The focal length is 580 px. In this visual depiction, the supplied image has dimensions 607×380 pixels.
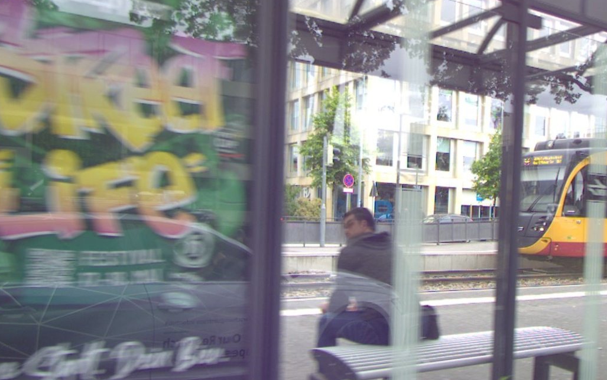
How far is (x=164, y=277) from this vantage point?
7.17 feet

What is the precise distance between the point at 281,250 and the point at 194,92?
689mm

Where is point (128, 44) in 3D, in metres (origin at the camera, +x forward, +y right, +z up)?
(2.15, -0.62, 0.49)

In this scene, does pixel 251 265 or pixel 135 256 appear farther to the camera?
pixel 251 265

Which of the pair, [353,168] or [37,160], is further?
[353,168]

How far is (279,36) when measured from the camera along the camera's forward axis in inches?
90.9

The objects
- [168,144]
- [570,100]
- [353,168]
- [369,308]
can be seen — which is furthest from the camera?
[353,168]

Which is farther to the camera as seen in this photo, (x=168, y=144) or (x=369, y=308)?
(x=369, y=308)

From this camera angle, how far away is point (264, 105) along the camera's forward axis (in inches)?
91.0

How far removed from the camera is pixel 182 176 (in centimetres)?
223

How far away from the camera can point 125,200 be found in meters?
2.13

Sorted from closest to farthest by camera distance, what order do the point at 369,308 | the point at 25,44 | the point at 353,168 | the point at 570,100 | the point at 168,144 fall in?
1. the point at 25,44
2. the point at 168,144
3. the point at 369,308
4. the point at 570,100
5. the point at 353,168

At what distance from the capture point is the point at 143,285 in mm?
2148

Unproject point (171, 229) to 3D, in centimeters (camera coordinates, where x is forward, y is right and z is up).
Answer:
(220, -49, -14)

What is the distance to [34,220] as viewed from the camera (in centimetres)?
202

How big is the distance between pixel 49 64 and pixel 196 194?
2.12ft

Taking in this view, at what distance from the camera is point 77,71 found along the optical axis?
6.84 ft

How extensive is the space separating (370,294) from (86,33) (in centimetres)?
192

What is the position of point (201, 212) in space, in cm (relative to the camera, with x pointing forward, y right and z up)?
(226, -39, -9)

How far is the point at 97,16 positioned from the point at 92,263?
32.1 inches

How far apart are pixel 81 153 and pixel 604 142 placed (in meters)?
2.91

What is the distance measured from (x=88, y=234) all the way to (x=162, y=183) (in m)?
0.31

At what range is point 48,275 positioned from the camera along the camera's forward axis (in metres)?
2.01
